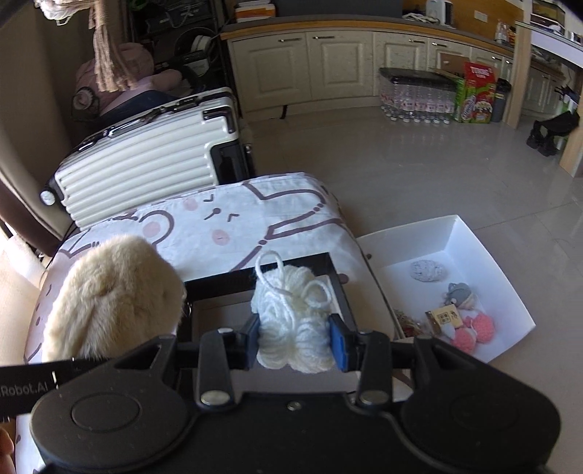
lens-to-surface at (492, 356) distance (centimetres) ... 41
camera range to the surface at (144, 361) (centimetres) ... 7
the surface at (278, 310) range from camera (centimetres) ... 13
